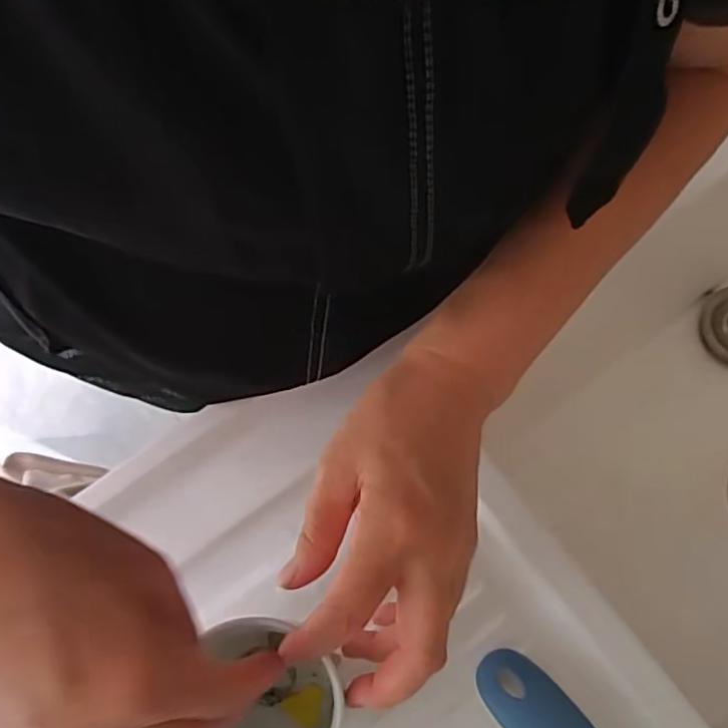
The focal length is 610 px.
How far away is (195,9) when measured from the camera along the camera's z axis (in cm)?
18.3

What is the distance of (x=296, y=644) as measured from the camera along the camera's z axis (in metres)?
0.238

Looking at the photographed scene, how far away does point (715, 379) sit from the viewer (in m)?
0.583

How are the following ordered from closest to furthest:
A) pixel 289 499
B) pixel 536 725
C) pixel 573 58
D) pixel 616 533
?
pixel 573 58, pixel 536 725, pixel 289 499, pixel 616 533

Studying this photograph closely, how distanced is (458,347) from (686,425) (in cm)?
40.3

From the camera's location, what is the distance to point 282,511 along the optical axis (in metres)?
0.381

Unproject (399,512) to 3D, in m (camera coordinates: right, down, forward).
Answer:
(0.015, 0.060, 0.234)

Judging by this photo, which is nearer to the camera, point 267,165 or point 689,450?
point 267,165

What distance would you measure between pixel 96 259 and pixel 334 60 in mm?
196

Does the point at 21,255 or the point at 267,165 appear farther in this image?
the point at 21,255

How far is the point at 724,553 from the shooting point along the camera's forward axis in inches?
20.29

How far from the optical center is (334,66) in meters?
0.193

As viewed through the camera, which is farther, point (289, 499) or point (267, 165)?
point (289, 499)

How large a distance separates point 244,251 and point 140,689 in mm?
163

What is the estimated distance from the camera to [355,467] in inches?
10.01

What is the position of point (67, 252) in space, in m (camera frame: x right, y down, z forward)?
(-0.142, -0.049, 0.327)

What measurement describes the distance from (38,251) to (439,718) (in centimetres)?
31.6

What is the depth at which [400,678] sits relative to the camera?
22.9 centimetres

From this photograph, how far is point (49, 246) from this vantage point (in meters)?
0.321

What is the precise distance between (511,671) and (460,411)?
0.153m

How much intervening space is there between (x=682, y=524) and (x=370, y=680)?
42.4 centimetres

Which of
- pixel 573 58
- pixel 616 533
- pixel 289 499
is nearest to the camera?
pixel 573 58

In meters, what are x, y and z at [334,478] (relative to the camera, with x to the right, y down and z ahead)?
(-0.012, 0.051, 0.259)
